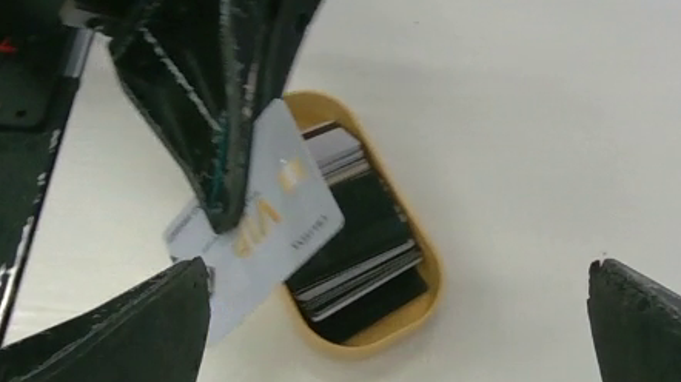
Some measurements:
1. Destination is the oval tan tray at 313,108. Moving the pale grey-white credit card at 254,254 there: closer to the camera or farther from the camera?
farther
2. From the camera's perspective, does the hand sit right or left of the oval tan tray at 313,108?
right
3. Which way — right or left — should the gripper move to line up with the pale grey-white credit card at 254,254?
left
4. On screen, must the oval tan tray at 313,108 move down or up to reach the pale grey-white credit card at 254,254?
down
